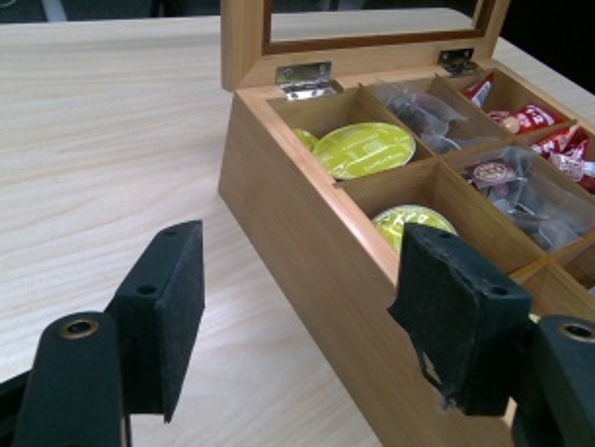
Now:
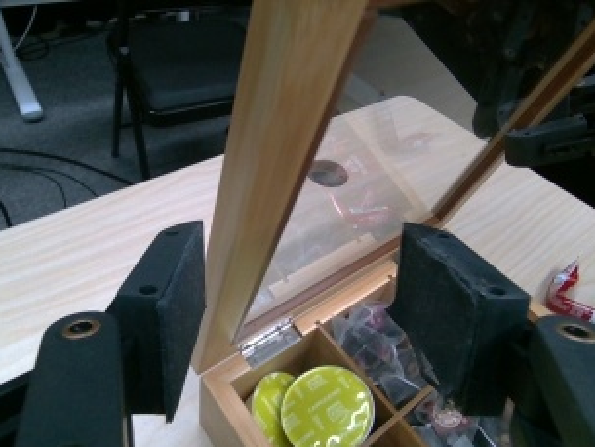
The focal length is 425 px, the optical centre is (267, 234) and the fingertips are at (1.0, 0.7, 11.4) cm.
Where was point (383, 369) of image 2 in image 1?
[423, 133]
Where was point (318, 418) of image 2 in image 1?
[353, 153]
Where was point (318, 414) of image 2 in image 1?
[354, 150]
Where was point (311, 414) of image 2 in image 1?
[345, 151]
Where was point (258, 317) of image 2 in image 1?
[288, 41]
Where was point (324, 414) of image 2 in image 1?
[360, 150]
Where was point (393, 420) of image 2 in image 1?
[433, 160]
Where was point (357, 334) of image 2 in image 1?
[399, 106]
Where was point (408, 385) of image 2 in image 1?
[448, 142]
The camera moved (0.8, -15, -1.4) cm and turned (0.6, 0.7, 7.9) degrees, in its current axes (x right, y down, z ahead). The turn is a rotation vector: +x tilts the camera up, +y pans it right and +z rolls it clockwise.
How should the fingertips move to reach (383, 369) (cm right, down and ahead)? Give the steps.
In image 1: (423, 133)
Lens distortion: small
Corrected for the turn = (423, 133) rotated by (-0.6, -0.7, -7.9) degrees = (402, 118)
Disparity in y = 118 - 369 = -251 px
Pixels from centre = 118 - 234 = -116 px
Depth = (focal length * move down - pixels from centre * move ahead) / disparity = (425 * (-15) - (-116) * (-1.4)) / (-251) = (-6375 - 162.4) / (-251) = -6537.4 / (-251) = 26.0 cm
Right of the camera = (x - centre x) * depth / focal length = (383 - 267) * 26.0 / 425 = 7.1 cm
Down from the camera = (y - centre y) * depth / focal length = (369 - 234) * 26.0 / 425 = 8.3 cm
From the fingertips = (right, down, depth) - fingertips = (7.1, 8.3, 26.0) - (1.0, 0.7, 11.4) = (6.1, 7.6, 14.6) cm
If I closed now, would that point be between the fingertips? no
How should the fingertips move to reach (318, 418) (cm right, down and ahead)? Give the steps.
In image 1: (353, 153)
Lens distortion: small
Corrected for the turn = (353, 153) rotated by (-0.6, -0.7, -7.9) degrees = (336, 147)
Disparity in y = 147 - 418 = -271 px
Pixels from centre = 147 - 234 = -87 px
Depth = (focal length * move down - pixels from centre * move ahead) / disparity = (425 * (-15) - (-87) * (-1.4)) / (-271) = (-6375 - 121.8) / (-271) = -6496.8 / (-271) = 24.0 cm
Right of the camera = (x - centre x) * depth / focal length = (318 - 267) * 24.0 / 425 = 2.9 cm
Down from the camera = (y - centre y) * depth / focal length = (418 - 234) * 24.0 / 425 = 10.4 cm
From the fingertips = (right, down, depth) - fingertips = (2.9, 10.4, 24.0) - (1.0, 0.7, 11.4) = (1.9, 9.7, 12.6) cm
If I closed now, would that point be between the fingertips? no
